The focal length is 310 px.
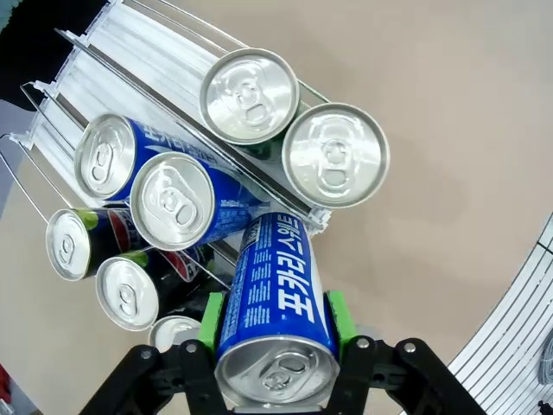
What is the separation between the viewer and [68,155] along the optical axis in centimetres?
31.3

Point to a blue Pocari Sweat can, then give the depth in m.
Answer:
(278, 284), 0.129 m

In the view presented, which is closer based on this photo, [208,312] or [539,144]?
[208,312]

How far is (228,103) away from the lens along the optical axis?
0.503 ft

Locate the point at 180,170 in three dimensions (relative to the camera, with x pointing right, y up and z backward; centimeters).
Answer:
(-5.2, 2.1, -15.8)

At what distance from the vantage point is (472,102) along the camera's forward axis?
26.8 centimetres

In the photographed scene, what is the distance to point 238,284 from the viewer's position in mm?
140

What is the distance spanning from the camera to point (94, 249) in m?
0.186

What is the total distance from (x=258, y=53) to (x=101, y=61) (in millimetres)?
268

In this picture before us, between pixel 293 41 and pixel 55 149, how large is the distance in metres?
0.310

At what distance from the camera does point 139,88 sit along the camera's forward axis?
29.8 cm

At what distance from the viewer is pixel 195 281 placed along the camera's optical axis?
23.6cm

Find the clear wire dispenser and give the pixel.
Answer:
(95, 60)

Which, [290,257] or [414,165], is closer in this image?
[290,257]

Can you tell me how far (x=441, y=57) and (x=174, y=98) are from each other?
283mm

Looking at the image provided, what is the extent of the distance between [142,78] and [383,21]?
0.871 feet

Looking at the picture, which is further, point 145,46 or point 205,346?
point 145,46

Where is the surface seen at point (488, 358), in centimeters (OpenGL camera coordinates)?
(36.8, -26.0, -41.1)

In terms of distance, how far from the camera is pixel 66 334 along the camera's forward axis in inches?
13.38
